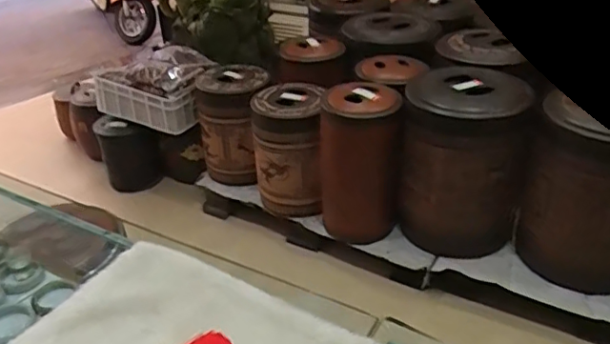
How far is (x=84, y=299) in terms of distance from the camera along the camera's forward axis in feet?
2.111

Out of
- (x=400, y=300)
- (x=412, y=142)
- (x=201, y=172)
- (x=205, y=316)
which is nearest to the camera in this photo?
(x=205, y=316)

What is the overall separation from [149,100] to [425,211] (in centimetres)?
120.5

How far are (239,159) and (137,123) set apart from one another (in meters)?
0.533

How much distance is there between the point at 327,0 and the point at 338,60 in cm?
66.0

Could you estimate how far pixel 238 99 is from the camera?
2144 mm

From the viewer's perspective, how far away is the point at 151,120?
7.581 feet

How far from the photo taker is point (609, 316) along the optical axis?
5.146ft

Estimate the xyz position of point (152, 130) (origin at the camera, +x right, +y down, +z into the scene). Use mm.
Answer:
(-647, -179, 2352)

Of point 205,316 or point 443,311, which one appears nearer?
point 205,316

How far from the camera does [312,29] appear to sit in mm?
2686

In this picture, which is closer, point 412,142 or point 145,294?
point 145,294

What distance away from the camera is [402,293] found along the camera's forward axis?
1879 millimetres

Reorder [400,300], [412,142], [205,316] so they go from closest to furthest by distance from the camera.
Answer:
[205,316]
[412,142]
[400,300]

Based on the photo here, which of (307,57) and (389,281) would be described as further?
(307,57)

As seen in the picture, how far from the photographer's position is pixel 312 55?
2.129 metres

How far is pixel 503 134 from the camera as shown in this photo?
164.4cm

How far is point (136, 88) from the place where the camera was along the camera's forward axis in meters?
2.277

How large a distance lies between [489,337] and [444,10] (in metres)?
1.406

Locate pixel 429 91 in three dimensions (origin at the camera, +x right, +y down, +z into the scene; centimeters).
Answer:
(38.5, -25.1, 170.9)

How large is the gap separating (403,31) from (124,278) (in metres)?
1.748

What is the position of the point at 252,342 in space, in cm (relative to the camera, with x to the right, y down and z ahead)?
(-5.6, 18.1, 58.7)

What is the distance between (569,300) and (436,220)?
0.452m
